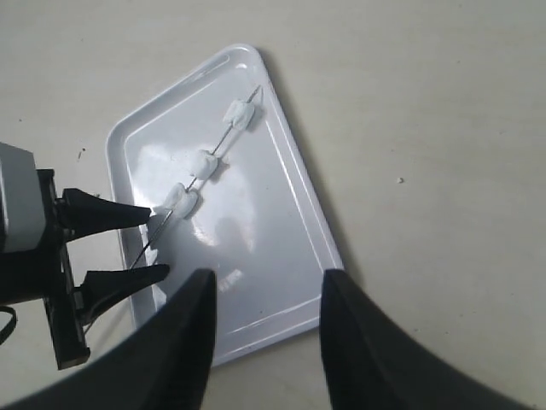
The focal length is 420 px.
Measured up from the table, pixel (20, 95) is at 0.0 inches.
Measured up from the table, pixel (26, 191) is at 5.6 inches.
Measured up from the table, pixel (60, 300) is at 4.0 inches.
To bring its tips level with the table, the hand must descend 7.5 inches.
